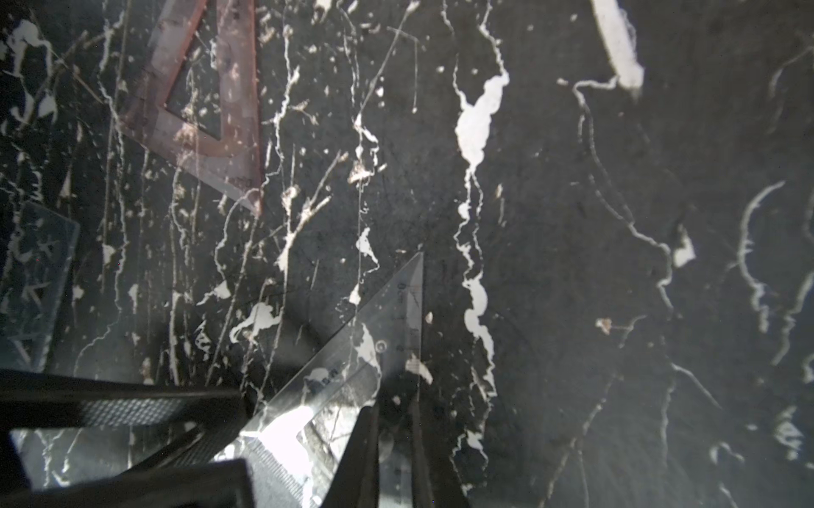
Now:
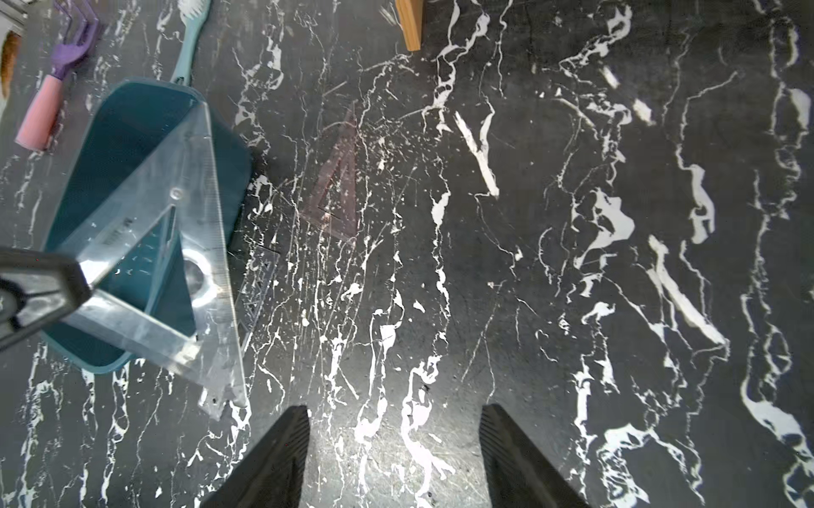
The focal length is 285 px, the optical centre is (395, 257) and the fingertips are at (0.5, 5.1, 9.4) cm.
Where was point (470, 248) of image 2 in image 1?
[557, 228]
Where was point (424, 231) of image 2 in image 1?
[436, 179]
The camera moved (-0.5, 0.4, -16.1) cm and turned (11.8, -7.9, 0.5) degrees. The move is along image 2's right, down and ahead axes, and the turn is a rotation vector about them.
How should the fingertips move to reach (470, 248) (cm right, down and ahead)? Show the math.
In image 1: (557, 228)
Lens distortion: small
With the camera's turn undone = (557, 228) rotated by (-11.8, 7.9, -0.5) degrees = (614, 285)
Parallax in x = 614 - 470 = 144 px
Pixels from centre = 614 - 395 = 219 px
Depth = (focal length * move right - pixels from centre * move ahead) / parallax = (285 * (-0.5) - 219 * (-16.1)) / 144 = (-142.5 - (-3525.9)) / 144 = 3383.4 / 144 = 23.5 cm
Right of the camera = (x - centre x) * depth / focal length = (470 - 395) * 23.5 / 285 = 6.2 cm
Down from the camera = (y - centre y) * depth / focal length = (248 - 257) * 23.5 / 285 = -0.7 cm
From the fingertips = (right, down, depth) - fingertips = (6.2, -0.7, 23.5) - (0.5, 5.1, 9.4) = (5.7, -5.8, 14.1) cm
Would closing now pinch that exact spot? no
